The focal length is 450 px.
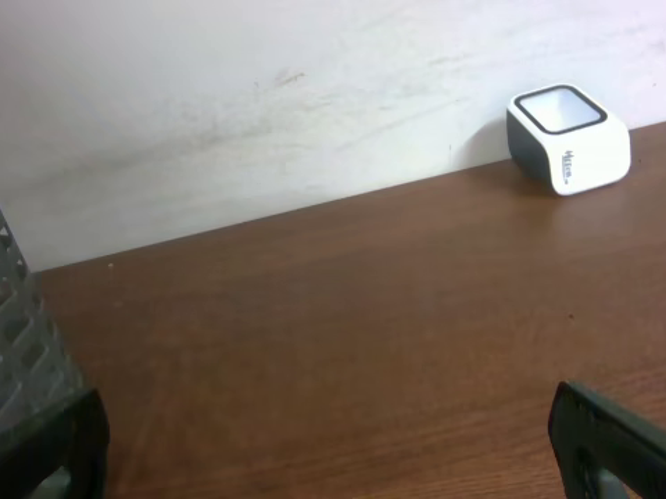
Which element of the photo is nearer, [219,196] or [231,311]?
[231,311]

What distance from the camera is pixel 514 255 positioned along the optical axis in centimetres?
41.5

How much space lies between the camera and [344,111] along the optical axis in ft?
1.882

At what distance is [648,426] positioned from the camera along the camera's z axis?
0.248ft

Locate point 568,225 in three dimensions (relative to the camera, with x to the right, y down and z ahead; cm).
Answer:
(22.9, -2.4, 43.7)

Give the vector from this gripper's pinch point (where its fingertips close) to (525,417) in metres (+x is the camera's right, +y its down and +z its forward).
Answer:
(0.118, 0.069, 0.177)

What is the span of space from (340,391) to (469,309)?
0.411 feet

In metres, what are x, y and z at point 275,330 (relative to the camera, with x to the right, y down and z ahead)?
(-0.052, 0.073, 0.406)

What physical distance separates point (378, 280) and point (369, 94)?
10.19 inches

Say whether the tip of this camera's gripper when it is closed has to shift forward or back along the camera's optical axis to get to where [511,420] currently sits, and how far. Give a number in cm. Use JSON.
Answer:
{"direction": "forward", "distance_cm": 17.7}

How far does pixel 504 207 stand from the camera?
49.6 centimetres

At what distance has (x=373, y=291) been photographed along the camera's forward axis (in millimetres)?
420

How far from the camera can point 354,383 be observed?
32.9cm

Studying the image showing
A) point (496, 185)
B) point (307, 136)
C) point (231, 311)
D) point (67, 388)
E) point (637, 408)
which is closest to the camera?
point (637, 408)

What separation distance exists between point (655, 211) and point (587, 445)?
0.433m

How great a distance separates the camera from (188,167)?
60.5 centimetres

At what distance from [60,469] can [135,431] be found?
29.4cm

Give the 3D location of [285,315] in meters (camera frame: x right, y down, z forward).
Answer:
(-0.045, 0.061, 0.420)

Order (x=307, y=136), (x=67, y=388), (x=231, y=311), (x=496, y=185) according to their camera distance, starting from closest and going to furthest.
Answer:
(x=67, y=388)
(x=231, y=311)
(x=496, y=185)
(x=307, y=136)

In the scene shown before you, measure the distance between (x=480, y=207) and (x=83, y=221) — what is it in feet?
1.758

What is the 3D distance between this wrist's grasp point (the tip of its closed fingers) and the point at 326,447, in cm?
21.4

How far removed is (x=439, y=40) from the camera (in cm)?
53.3

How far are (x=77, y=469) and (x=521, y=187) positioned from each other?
532mm

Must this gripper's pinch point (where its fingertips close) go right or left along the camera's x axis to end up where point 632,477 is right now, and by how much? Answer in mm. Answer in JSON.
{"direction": "right", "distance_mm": 49}

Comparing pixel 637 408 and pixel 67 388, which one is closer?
pixel 637 408

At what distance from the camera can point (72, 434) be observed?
0.082 metres

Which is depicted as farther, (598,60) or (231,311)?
(598,60)
